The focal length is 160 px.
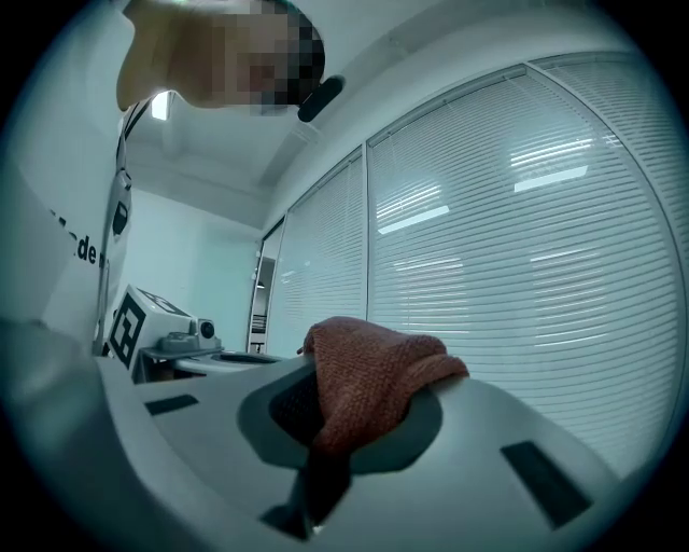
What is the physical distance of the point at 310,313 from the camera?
2.960 ft

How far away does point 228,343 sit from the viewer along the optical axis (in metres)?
1.704

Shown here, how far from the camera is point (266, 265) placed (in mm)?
2344

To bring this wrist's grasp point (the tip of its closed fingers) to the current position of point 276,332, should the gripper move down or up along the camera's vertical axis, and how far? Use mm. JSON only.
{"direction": "down", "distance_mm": 416}

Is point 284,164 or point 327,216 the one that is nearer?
point 327,216

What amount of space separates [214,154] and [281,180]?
1.145 m

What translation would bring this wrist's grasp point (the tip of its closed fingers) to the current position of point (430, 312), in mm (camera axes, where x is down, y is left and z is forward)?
(71, -274, 364)

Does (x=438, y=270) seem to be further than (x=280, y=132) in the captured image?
No

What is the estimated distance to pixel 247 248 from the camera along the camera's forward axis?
6.671 feet

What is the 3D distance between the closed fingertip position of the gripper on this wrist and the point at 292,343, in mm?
1015

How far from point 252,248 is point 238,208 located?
2.065 feet

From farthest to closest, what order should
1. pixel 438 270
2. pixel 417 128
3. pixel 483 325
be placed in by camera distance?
pixel 417 128, pixel 438 270, pixel 483 325

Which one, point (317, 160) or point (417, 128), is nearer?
point (417, 128)

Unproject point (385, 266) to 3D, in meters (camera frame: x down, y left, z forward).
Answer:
(-0.023, -0.159, 0.624)

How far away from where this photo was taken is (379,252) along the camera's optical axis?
25.95 inches

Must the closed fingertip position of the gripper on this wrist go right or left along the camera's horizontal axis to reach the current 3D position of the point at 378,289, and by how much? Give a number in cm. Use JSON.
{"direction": "right", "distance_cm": 13.7}

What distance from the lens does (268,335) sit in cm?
125.6

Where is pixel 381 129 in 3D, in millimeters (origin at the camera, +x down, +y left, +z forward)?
(-840, -214, 762)

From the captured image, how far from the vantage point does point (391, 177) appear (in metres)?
0.703

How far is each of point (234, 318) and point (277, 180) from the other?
2190 mm

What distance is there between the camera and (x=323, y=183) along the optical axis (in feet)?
3.907

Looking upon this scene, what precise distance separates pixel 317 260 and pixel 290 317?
0.441m

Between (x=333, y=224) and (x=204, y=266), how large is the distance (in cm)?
183.0

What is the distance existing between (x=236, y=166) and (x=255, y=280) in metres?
1.823

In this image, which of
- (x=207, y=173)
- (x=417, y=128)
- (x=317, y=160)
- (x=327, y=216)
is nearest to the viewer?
(x=417, y=128)

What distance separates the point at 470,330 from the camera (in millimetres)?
371

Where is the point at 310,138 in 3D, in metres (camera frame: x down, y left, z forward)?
(-1.519, 0.392, 1.513)
